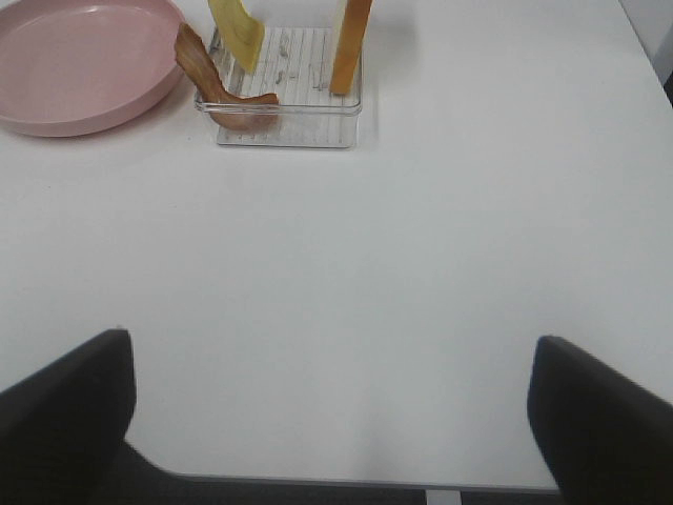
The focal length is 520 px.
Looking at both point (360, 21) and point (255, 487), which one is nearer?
point (255, 487)

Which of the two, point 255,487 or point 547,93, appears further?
point 547,93

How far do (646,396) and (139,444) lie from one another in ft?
0.96

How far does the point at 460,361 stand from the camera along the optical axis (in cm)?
33.9

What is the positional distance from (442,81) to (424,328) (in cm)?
25.4

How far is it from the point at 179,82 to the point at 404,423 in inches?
14.33

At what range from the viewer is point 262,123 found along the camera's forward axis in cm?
43.0

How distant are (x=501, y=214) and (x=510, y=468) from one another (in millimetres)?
183

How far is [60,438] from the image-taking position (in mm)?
89

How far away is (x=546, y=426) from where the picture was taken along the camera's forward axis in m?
0.11

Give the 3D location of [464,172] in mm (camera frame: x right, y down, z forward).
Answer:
(104, -51, 430)

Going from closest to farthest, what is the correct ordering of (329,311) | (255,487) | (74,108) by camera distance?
(255,487)
(329,311)
(74,108)

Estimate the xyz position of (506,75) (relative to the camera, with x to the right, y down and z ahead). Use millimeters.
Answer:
(159, -149, 497)

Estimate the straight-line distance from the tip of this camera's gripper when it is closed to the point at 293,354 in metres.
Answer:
0.23

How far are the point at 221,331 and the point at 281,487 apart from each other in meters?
0.10

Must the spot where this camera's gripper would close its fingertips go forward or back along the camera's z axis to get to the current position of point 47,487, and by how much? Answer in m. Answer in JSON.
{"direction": "back", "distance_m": 0.035}

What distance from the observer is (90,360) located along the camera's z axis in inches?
3.88

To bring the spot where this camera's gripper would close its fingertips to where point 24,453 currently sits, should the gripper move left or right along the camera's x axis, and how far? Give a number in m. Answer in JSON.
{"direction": "left", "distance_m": 0.046}

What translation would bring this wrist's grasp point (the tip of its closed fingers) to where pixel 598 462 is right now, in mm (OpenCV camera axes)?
(47, 10, -25)

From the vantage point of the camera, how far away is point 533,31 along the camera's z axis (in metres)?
0.54

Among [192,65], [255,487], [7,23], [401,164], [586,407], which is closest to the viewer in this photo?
[586,407]

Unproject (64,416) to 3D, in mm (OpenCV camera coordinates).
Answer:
(-46, 31, 90)

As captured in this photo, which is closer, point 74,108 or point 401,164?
point 401,164

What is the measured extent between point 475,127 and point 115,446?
410 millimetres

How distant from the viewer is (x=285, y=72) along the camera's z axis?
504 mm

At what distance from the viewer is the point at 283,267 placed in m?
0.38

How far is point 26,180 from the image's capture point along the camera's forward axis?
1.409 feet
